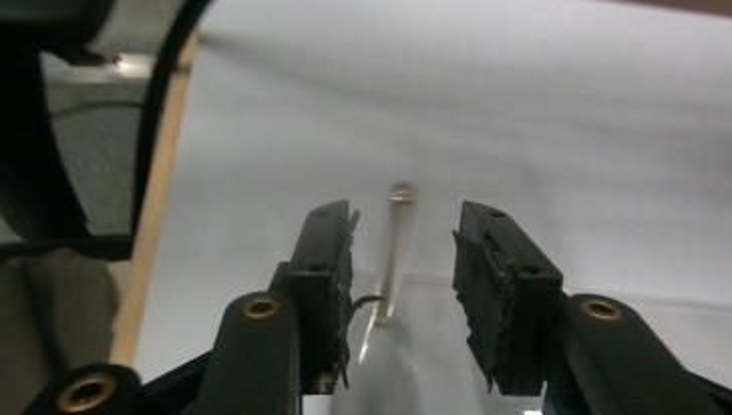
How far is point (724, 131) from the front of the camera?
0.220m

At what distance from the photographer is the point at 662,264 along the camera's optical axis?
17.2 centimetres

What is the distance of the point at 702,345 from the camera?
15.4cm

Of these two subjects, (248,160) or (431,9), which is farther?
(431,9)

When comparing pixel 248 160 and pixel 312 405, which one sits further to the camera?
pixel 248 160

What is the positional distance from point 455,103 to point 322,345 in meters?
0.170

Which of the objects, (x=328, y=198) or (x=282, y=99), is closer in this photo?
(x=328, y=198)

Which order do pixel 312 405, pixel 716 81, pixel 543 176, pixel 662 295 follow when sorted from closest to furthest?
pixel 312 405 < pixel 662 295 < pixel 543 176 < pixel 716 81

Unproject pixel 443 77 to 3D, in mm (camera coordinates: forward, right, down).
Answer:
(230, 40, -68)

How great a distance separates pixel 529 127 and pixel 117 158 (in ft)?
3.087

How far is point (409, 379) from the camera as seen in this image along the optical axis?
5.56 inches

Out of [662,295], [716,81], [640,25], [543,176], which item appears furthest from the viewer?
[640,25]

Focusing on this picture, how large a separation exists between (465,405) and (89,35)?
0.256m

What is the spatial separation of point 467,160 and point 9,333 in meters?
0.222

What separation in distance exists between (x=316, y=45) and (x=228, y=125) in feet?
0.240

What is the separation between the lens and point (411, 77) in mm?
229

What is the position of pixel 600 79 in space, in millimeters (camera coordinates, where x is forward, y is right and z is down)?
(237, 126, -69)

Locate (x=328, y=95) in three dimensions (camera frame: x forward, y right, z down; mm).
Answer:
(217, -18, -55)

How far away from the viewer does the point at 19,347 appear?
191mm

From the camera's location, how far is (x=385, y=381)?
140 millimetres

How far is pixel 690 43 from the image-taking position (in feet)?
0.863

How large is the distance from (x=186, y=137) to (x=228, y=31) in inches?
3.19

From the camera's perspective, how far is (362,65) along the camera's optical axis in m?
0.232
